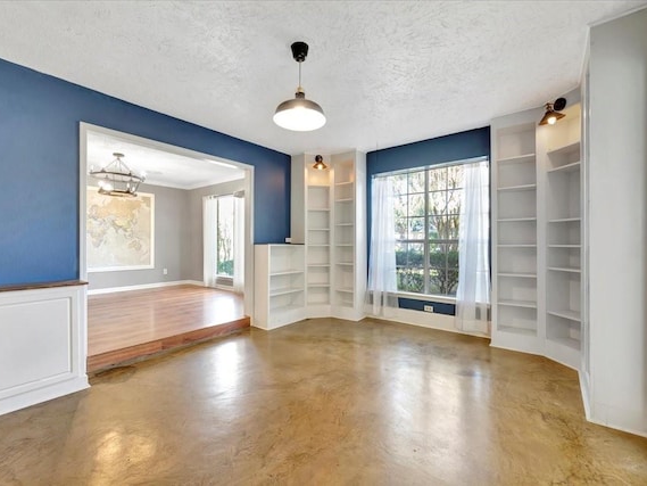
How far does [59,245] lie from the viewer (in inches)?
108

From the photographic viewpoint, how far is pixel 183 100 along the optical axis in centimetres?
319

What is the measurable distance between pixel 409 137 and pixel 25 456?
4.90 meters

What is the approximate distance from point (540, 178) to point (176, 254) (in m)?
8.10

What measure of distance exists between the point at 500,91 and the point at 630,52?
1089 mm

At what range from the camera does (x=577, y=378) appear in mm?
2861

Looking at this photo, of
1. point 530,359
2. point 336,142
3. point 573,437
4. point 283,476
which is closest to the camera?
point 283,476

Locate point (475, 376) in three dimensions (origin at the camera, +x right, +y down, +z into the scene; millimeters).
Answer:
(1471, 1285, 2915)

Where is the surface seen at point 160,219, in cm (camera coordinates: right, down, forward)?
(-424, -62, 782)

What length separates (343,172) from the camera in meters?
5.33

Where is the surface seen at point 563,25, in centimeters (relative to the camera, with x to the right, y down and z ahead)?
(170, -154, 214)

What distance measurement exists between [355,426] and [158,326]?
3.22m

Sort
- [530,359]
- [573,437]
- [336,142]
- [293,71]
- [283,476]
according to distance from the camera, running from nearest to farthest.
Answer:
[283,476], [573,437], [293,71], [530,359], [336,142]

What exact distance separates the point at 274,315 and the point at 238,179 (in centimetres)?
400

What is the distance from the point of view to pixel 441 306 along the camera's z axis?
14.6 feet

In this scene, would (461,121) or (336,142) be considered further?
(336,142)

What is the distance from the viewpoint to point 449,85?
2921mm

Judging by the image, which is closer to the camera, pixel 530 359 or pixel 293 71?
pixel 293 71

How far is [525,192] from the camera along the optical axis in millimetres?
3743

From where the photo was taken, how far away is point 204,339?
397 cm

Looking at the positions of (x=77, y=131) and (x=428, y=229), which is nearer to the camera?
(x=77, y=131)

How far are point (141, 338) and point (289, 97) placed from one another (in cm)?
324

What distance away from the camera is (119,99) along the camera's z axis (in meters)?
3.16
